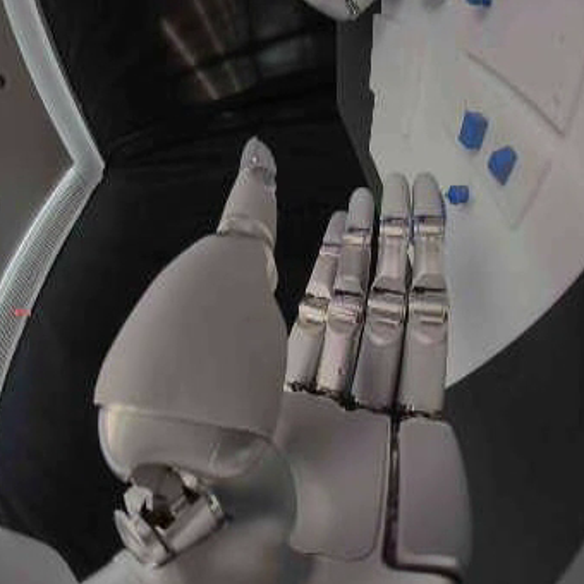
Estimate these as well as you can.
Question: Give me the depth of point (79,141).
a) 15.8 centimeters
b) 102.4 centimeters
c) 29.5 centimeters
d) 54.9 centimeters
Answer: b

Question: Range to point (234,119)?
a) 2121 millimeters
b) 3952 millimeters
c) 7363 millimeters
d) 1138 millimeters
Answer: d

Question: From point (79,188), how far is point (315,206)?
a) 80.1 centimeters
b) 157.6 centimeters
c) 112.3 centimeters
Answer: b

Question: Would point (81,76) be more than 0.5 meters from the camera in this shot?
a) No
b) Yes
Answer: b

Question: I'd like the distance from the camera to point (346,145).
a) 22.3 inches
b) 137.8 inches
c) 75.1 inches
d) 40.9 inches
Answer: d

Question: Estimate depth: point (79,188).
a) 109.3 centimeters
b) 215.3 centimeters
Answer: a

